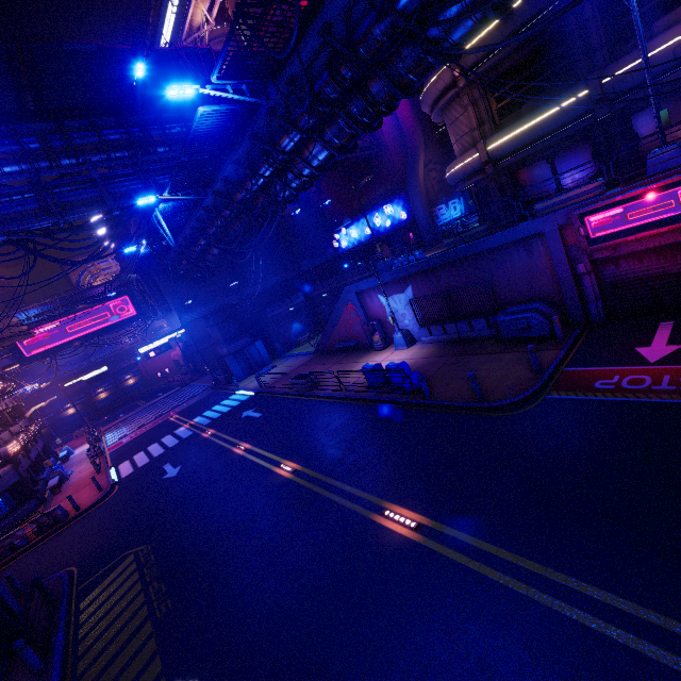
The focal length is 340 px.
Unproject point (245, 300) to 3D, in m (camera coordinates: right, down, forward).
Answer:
(-10.23, -4.29, 36.59)

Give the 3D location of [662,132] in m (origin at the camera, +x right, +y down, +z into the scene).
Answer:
(10.37, -6.70, 10.97)

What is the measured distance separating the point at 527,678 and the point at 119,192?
24278 millimetres

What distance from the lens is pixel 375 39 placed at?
9336 mm

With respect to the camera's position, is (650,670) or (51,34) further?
(51,34)

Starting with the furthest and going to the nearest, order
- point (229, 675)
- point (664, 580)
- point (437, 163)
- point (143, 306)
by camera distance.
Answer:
point (143, 306) > point (437, 163) > point (229, 675) > point (664, 580)

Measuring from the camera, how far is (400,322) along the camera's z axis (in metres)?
21.7

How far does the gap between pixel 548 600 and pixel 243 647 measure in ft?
20.4

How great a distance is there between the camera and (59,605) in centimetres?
1133

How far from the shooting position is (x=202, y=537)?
11.8 m

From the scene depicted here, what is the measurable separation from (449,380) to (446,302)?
5.21 metres

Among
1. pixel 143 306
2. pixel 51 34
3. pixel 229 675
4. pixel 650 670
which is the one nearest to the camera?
pixel 650 670

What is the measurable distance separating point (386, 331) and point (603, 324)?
1194cm

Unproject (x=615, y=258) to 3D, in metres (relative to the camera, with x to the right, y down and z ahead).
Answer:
(10.48, -3.14, 12.98)

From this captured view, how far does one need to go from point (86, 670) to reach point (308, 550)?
242 inches

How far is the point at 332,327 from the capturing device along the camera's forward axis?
26781mm

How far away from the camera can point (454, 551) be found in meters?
7.29

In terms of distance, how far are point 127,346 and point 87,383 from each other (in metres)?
24.0

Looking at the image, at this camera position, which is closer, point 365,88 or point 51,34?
point 365,88

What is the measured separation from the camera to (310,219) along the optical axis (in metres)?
39.8

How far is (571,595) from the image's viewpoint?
18.6ft

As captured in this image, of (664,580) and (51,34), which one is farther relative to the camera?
(51,34)

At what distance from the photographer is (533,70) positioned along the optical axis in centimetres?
1644
